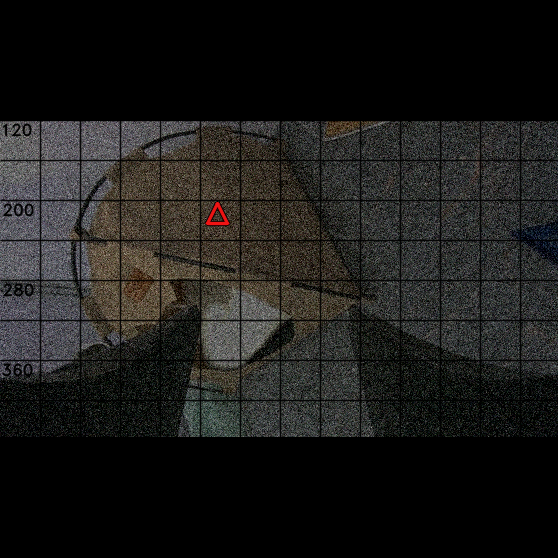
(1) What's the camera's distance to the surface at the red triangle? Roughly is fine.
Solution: Estimated at 17 inches.
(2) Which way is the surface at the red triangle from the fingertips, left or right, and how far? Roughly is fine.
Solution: My estimate is 4 inches left.
